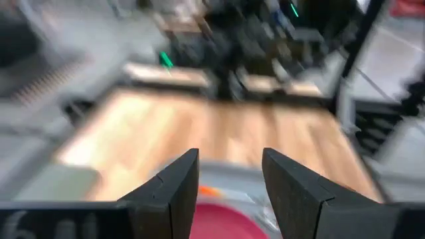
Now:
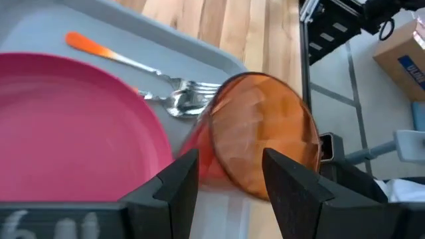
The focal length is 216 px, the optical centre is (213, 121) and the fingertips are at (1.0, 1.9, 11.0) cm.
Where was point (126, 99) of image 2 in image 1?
[237, 220]
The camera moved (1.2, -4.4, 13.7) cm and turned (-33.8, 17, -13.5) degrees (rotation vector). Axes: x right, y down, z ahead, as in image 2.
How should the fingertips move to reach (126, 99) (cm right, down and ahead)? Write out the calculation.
Same point in image 1: (237, 220)
Lens distortion: small
Corrected for the turn = (237, 220) rotated by (33.8, -17, 13.5) degrees = (164, 82)
Shift in x = 164 - 126 = 38 px
Pixels from centre = 164 - 213 = -49 px
Depth = (focal length · move right - pixels from centre · move ahead) / shift = (216 · 1.2 - (-49) · 13.7) / 38 = (259.2 - (-671.3)) / 38 = 930.5 / 38 = 24.5 cm
Right of the camera = (x - centre x) · depth / focal length = (126 - 213) · 24.5 / 216 = -9.9 cm
Down from the camera = (y - centre y) · depth / focal length = (99 - 121) · 24.5 / 216 = -2.5 cm
From the fingertips = (right, down, depth) - fingertips = (-9.9, -2.5, 24.5) - (1.0, 1.9, 11.0) = (-10.9, -4.4, 13.5) cm
Between the fingers? no
